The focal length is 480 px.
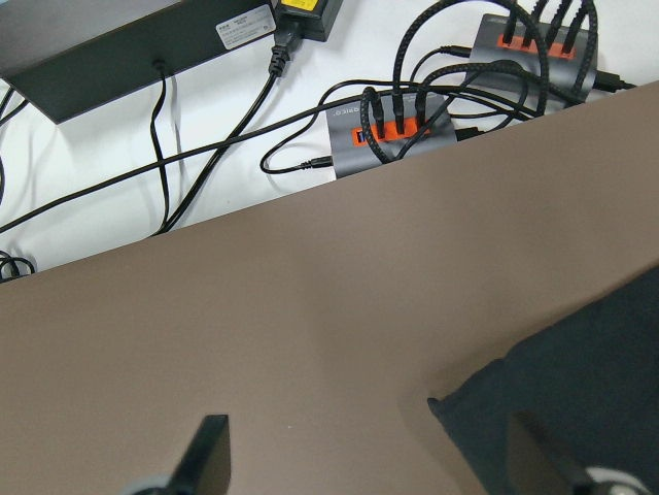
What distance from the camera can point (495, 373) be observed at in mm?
259

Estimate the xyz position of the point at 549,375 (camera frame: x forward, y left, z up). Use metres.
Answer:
(0.254, -0.116, -0.067)

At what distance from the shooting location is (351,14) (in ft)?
1.43

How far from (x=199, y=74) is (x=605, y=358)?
39.1 centimetres

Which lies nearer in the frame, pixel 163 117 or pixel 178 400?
pixel 178 400

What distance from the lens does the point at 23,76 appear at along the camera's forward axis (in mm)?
393

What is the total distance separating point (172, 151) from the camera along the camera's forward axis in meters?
0.42

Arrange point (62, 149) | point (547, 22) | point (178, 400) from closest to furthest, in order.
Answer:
point (178, 400) → point (547, 22) → point (62, 149)

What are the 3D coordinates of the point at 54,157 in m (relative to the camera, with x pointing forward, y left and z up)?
(0.435, 0.251, 0.084)

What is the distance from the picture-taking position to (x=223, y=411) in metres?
0.27

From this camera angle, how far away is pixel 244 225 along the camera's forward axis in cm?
31.0

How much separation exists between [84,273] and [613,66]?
16.42 inches

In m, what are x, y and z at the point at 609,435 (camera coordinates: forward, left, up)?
(0.239, -0.140, -0.093)

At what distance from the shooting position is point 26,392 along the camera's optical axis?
295 millimetres

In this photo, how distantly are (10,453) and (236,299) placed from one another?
6.30 inches

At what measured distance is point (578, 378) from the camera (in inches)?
9.90

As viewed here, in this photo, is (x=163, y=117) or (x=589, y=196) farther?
(x=163, y=117)

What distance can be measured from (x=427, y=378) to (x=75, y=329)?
0.22m

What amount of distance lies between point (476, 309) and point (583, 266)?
6.5cm

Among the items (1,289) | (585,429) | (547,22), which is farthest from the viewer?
(547,22)

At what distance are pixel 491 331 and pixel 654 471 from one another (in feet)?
0.32

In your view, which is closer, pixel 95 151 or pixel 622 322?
pixel 622 322

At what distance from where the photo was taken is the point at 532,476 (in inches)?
4.85
